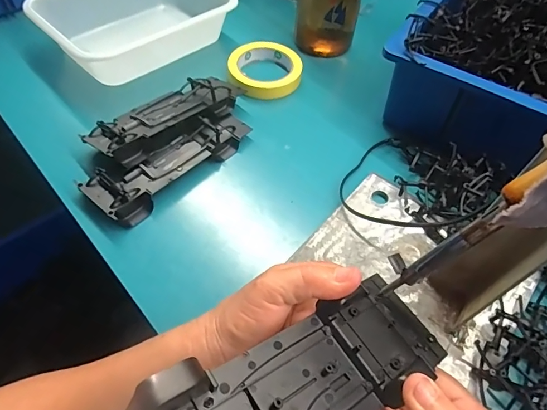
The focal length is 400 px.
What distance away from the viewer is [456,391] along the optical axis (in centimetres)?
25.2

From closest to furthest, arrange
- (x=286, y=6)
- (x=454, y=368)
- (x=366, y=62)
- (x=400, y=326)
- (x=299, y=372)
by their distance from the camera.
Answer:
(x=299, y=372) → (x=400, y=326) → (x=454, y=368) → (x=366, y=62) → (x=286, y=6)

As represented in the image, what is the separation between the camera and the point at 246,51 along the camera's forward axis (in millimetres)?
557

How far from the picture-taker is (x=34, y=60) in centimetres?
54.8

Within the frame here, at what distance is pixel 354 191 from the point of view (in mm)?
440

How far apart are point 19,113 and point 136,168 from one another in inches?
7.31

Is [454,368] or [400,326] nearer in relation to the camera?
[400,326]

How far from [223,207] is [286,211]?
6.8 cm

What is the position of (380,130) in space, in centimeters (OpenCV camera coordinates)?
(13.8, -9.6, 51.1)

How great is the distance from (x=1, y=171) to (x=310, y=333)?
1.25 meters

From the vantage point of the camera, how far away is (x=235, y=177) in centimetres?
45.6

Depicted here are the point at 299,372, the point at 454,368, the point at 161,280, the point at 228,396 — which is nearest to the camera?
the point at 228,396

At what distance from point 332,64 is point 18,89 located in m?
0.43

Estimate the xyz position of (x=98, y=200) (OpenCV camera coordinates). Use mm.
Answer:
(-173, -4, 390)

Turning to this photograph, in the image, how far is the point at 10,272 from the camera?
2.891 ft

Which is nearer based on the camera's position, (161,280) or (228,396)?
(228,396)

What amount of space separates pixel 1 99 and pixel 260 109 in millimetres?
315

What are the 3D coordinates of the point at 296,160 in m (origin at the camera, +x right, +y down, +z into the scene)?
(0.028, -0.054, 0.473)

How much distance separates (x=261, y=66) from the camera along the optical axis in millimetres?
572

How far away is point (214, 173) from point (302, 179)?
10.2 centimetres

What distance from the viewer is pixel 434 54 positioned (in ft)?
1.51

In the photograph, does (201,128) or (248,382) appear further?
(201,128)

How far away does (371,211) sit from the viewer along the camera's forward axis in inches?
16.74
